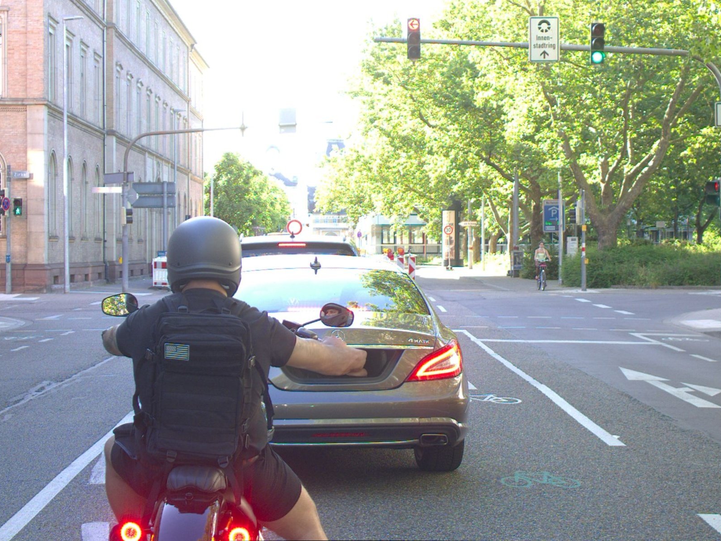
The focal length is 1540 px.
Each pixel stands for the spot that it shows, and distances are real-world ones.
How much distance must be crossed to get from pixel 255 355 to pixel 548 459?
6439mm

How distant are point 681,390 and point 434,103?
5906 cm

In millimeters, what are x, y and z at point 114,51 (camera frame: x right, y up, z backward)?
(-9426, 8344, -59069)

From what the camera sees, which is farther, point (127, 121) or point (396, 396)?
point (127, 121)

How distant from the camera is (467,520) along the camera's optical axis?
8542 millimetres

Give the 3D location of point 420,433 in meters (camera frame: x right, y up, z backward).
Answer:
(0.35, -0.96, -9.16)

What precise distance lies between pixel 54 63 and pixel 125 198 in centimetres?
1301

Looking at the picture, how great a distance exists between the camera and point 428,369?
892cm

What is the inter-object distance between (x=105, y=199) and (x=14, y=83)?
9.60m

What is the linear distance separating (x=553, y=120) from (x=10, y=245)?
20461mm

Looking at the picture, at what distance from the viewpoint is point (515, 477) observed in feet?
33.5

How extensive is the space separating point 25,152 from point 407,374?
40730 mm

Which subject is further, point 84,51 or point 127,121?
point 127,121

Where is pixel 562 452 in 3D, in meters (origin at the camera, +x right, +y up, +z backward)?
(1.49, -1.33, -11.43)

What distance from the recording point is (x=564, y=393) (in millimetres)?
15962

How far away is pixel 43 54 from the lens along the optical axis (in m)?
48.2

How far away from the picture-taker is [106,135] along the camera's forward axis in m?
57.7

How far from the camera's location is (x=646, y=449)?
38.3 feet

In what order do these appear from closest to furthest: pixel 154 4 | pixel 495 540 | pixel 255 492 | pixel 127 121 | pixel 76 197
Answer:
pixel 255 492 → pixel 495 540 → pixel 76 197 → pixel 127 121 → pixel 154 4

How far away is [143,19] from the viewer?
6643cm

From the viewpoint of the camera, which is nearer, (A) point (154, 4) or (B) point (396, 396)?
(B) point (396, 396)

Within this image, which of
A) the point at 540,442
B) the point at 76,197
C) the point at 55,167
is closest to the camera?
the point at 540,442

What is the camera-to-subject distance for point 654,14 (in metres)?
49.0
